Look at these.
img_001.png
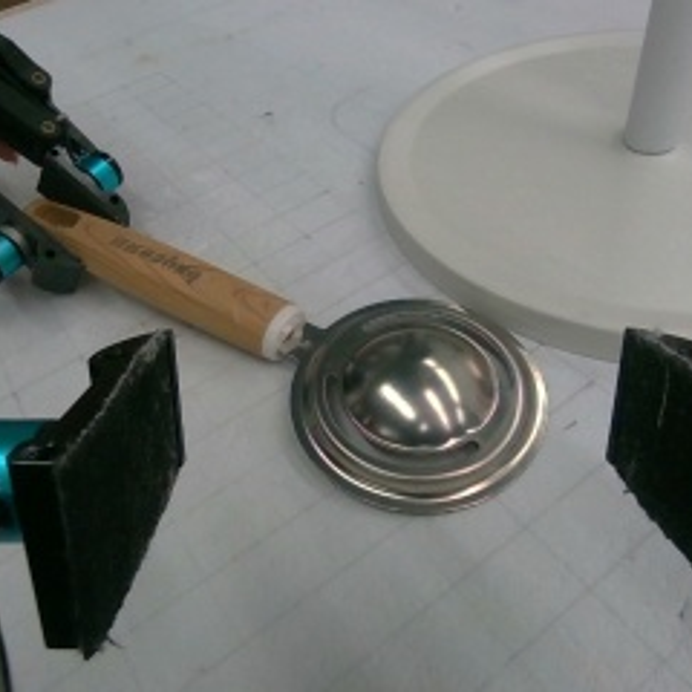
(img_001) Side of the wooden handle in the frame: left.
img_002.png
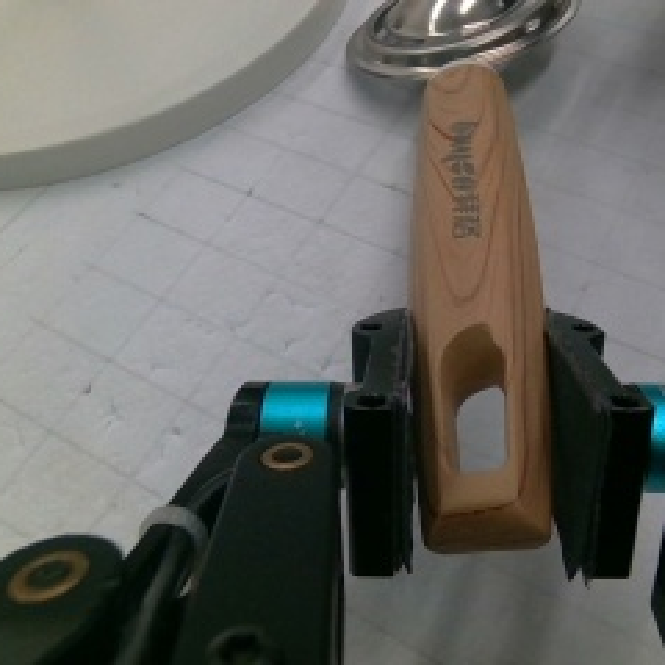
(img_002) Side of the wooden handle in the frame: right.
